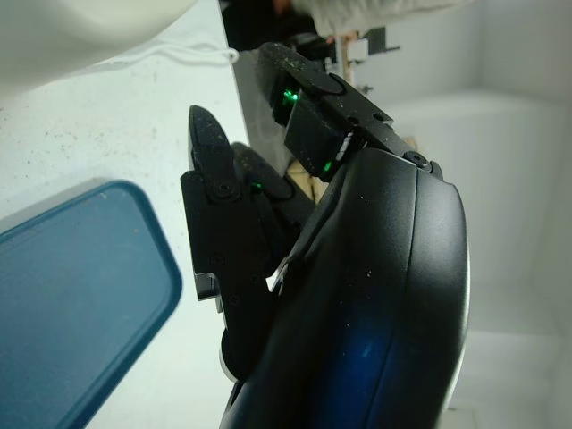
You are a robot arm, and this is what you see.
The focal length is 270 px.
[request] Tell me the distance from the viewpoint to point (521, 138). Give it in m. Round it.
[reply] 2.96
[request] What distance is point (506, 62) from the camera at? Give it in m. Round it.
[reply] 2.88
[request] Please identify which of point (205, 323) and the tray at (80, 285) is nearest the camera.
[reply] tray at (80, 285)
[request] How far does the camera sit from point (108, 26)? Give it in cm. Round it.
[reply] 8
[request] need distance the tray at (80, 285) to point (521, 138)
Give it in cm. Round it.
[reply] 410
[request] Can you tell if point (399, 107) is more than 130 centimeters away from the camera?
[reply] Yes.
